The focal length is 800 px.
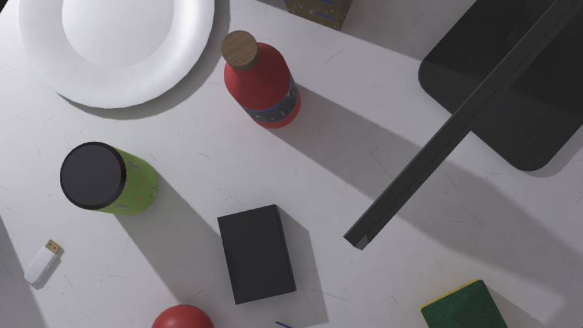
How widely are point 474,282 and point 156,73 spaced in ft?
1.331

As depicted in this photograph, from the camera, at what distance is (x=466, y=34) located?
2.809 ft

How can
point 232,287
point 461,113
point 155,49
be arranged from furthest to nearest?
1. point 155,49
2. point 232,287
3. point 461,113

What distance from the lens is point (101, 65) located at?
89.9cm

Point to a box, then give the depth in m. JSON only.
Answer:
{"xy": [256, 254], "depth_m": 0.832}

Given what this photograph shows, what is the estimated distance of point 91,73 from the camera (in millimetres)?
895

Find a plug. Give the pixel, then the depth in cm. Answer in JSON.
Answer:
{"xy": [41, 262], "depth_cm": 87.6}

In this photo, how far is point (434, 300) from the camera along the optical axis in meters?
0.815

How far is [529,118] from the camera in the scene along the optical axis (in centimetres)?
84.0

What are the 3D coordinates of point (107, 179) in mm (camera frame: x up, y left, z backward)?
(-15, 175, -762)

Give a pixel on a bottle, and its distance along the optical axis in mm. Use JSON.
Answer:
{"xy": [259, 80], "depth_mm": 705}

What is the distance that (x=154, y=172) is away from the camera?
876 millimetres

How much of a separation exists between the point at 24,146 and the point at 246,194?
0.853ft

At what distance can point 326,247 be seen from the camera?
856mm

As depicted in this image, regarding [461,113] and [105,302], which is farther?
[105,302]

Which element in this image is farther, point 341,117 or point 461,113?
point 341,117

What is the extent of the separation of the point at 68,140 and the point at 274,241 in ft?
0.867

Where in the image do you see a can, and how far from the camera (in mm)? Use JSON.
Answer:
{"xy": [107, 179], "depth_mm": 762}

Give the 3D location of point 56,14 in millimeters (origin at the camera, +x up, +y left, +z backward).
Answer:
(170, 267, -909)

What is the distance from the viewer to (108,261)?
87.7 centimetres

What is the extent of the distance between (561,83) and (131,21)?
474 millimetres
